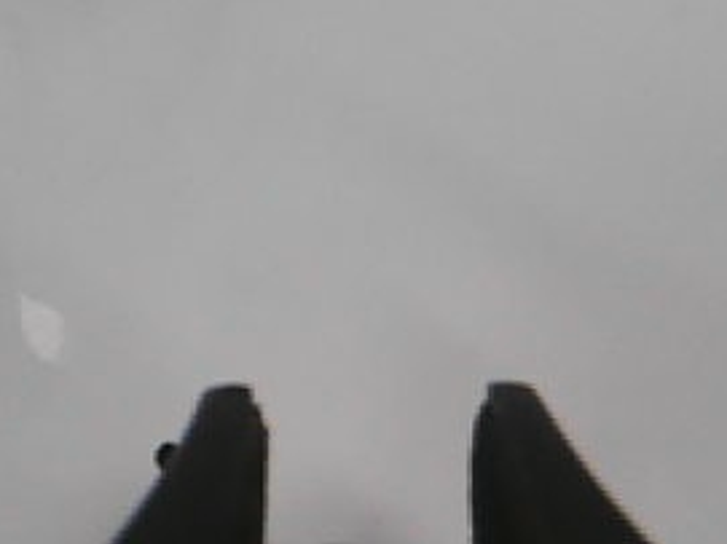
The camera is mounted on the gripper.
estimated 3D distance, the point at (183, 282) to the point at (20, 296) (mm)	26
sensor-to-point at (449, 242) distance (mm)	183
depth to the point at (183, 282) (mm)	192
the point at (95, 113) ↔ the point at (446, 100) distance (mm)	55
the point at (658, 459)-the point at (95, 113) closer to camera	point at (658, 459)
the point at (376, 266) camera distance (mm)	185
